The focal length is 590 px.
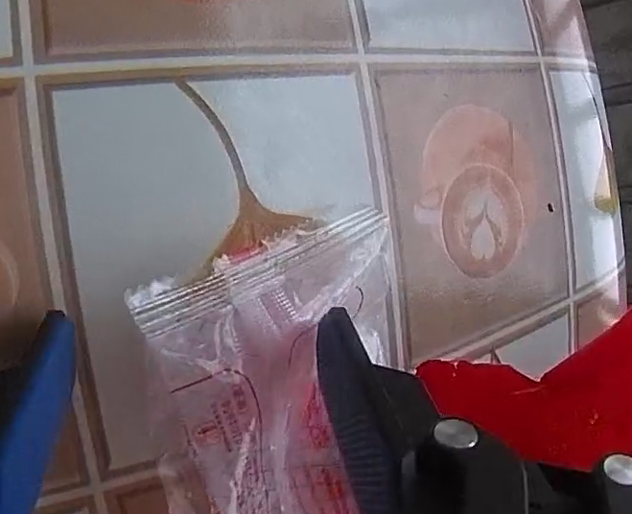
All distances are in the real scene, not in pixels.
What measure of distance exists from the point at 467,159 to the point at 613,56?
83.2 centimetres

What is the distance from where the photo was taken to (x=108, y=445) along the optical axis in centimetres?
12.8

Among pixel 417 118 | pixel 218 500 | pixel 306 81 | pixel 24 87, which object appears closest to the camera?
pixel 24 87

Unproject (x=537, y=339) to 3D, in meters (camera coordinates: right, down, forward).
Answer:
(0.090, 0.035, 0.225)

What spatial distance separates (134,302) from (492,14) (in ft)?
0.558

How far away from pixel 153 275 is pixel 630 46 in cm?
93.6

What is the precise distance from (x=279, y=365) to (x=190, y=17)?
0.089 meters

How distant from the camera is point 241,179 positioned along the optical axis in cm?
14.6

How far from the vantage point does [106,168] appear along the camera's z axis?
12.6 centimetres

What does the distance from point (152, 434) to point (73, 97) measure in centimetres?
8.2

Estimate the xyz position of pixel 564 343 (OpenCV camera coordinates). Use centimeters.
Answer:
(10.8, 3.9, 23.8)

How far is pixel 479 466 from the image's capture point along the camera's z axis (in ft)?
0.260

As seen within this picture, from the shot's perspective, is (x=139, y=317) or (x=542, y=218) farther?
(x=542, y=218)

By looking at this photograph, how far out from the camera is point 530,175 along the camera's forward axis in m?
0.220

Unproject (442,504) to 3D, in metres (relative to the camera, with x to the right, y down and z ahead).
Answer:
(0.019, 0.036, 0.079)

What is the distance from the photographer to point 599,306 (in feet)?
0.835

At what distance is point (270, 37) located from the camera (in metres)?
0.151

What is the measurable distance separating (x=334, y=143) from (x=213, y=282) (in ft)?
0.177

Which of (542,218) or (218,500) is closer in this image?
(218,500)

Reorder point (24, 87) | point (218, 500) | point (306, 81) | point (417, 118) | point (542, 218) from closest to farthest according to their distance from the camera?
point (24, 87)
point (218, 500)
point (306, 81)
point (417, 118)
point (542, 218)

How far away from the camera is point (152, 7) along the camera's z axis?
0.130m

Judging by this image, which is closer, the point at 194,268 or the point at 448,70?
the point at 194,268

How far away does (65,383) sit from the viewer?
0.108 m
